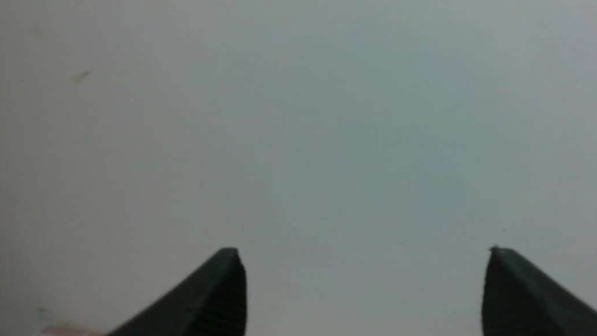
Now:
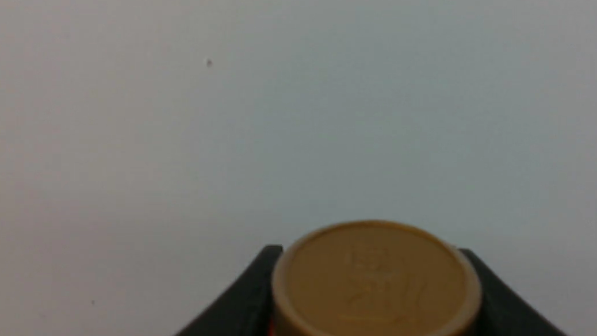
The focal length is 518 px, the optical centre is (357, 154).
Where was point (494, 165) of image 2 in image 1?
out of view
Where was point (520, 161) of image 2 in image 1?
out of view
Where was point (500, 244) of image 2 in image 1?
out of view
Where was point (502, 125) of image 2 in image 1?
out of view
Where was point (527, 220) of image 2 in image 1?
out of view
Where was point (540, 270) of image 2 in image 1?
out of view
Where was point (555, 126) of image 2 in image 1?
out of view
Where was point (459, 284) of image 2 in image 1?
on the gripper
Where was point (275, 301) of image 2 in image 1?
on the gripper
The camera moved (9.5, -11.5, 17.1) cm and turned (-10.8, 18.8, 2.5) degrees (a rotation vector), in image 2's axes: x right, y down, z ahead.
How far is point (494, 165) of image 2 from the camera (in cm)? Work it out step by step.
In image 1: out of view, so can't triangulate
Depth ≈ 25.3 cm
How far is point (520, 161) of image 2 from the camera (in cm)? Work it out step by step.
In image 1: out of view, so can't triangulate
Depth ≈ 25.4 cm
